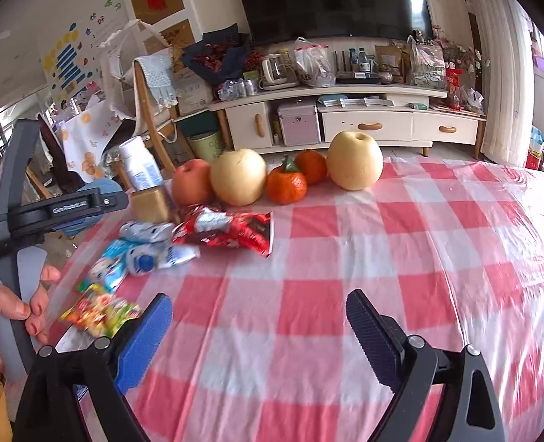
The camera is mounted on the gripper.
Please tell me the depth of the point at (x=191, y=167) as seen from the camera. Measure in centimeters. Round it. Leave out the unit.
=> 32
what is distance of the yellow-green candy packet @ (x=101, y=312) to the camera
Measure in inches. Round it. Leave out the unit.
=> 6
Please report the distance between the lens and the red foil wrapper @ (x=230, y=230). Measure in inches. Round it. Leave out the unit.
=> 9
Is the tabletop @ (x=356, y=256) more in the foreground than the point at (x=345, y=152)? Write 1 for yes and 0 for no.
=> 1
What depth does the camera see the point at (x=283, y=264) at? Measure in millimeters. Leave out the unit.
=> 231
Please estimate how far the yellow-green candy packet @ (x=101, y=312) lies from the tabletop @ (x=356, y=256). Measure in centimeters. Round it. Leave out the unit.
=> 26
